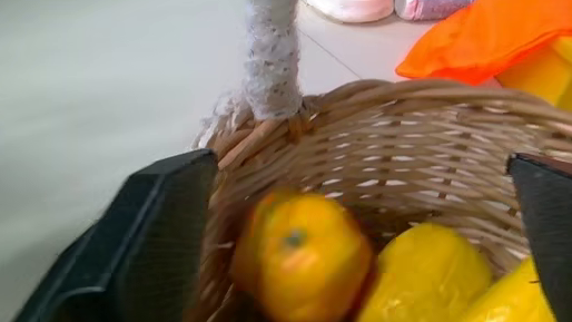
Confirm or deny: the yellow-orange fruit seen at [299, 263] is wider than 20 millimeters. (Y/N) Y
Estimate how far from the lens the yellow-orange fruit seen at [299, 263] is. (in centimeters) I'd estimate 15.5 centimeters.
